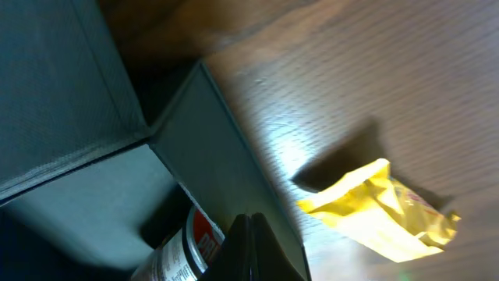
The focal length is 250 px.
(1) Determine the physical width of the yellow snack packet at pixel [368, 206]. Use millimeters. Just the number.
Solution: 51
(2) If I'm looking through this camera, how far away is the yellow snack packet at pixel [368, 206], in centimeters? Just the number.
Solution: 15.8
